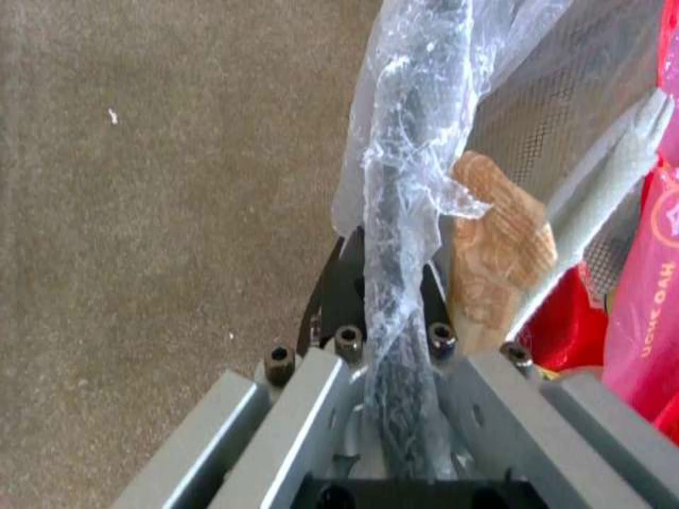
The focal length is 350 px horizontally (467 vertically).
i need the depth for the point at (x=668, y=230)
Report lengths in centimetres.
17.9

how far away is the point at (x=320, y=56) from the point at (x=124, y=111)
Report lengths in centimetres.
26.6

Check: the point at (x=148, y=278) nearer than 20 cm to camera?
No

